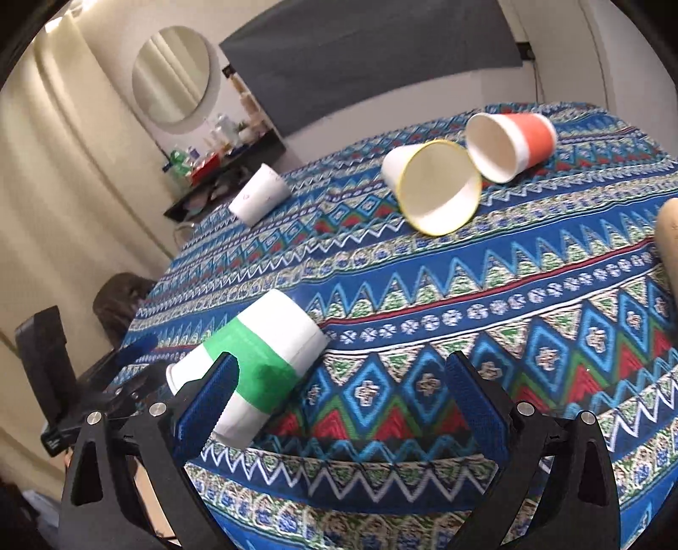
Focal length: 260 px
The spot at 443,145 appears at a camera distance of 16 centimetres.
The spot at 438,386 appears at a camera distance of 13 centimetres.
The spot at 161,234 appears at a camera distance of 110 centimetres.
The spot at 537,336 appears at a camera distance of 11 centimetres.
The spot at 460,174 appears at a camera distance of 18 centimetres.
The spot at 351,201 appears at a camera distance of 31 centimetres.
